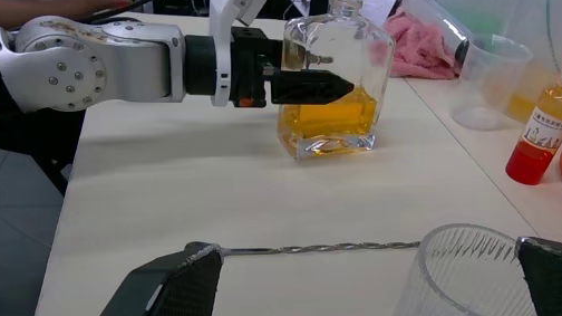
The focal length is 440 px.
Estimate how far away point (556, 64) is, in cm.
52.2
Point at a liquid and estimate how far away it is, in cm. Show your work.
Position in the image: (335, 127)
Endpoints: (279, 134), (374, 115)
Size in pixels = √((374 − 279)² + (134 − 115)²) = 97 px
Physical size ≈ 9.4 cm
Distance = focal length × physical size ÷ size in pixels = 440 × 9.4 ÷ 97 = 42.6 cm
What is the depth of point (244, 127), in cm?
44.9
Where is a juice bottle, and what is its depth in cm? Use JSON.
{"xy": [560, 102], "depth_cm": 40.4}
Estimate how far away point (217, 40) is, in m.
0.35
